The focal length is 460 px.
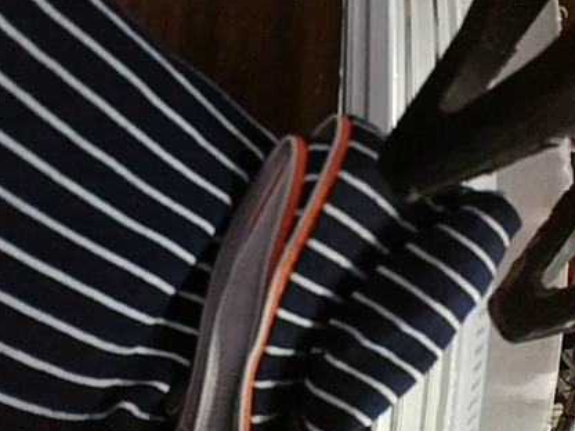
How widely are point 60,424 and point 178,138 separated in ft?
0.177

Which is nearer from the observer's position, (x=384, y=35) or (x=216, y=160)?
(x=216, y=160)

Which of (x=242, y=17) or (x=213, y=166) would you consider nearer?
(x=213, y=166)

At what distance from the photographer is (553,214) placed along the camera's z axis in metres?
0.111

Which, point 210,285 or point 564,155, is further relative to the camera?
point 564,155

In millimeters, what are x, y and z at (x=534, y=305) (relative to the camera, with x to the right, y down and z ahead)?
(58, 22, 98)

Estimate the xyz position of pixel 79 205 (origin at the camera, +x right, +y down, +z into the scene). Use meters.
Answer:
(-0.033, -0.001, 0.068)

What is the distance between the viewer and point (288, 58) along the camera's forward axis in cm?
11.8

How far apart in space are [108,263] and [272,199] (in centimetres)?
3.1

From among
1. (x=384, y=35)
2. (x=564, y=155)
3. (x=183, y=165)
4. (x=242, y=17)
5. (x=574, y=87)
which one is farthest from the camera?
(x=564, y=155)

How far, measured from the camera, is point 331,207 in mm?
83

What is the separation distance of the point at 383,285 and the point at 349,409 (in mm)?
24

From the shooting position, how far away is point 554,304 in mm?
95

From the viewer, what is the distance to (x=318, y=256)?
83 mm

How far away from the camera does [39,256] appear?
0.211 feet

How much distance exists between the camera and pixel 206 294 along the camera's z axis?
0.083m

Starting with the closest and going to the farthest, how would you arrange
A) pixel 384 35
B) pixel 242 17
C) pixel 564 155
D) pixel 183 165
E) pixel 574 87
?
1. pixel 574 87
2. pixel 183 165
3. pixel 242 17
4. pixel 384 35
5. pixel 564 155

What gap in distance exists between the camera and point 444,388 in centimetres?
20.6

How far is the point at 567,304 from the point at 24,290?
10.8 centimetres

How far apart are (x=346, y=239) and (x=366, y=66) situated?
9.3 cm

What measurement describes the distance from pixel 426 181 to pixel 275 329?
0.119ft

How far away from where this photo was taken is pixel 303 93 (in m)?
0.123

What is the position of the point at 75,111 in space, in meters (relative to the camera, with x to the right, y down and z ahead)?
(-0.033, -0.016, 0.066)
